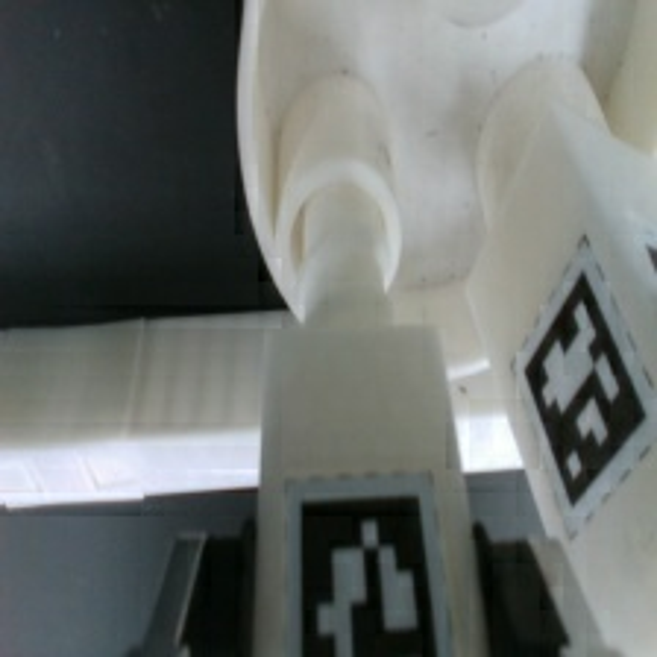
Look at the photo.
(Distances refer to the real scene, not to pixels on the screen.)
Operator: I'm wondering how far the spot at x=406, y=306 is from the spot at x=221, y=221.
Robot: 64 millimetres
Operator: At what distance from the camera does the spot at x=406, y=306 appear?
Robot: 155 millimetres
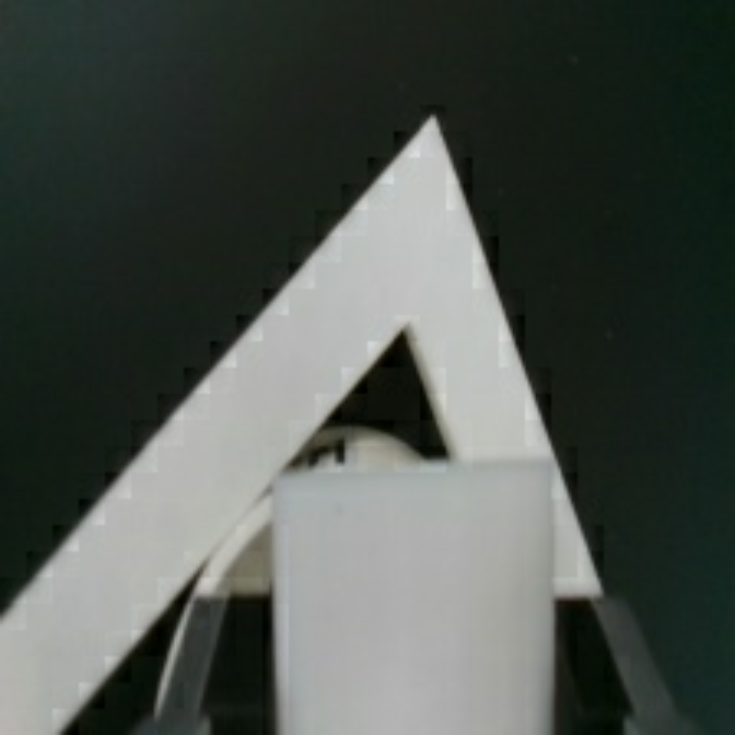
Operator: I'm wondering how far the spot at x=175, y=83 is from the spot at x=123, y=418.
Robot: 56 millimetres
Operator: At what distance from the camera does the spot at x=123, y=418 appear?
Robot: 152 millimetres
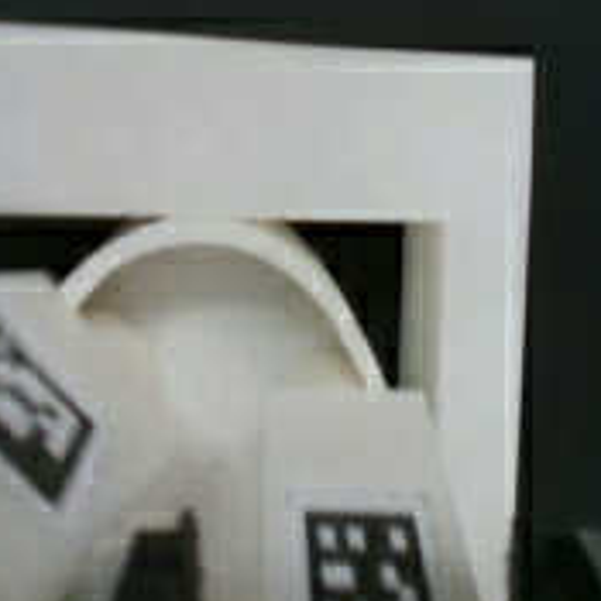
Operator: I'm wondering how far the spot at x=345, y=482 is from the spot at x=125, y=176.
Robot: 55 millimetres
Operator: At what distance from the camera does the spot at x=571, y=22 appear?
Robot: 145 millimetres
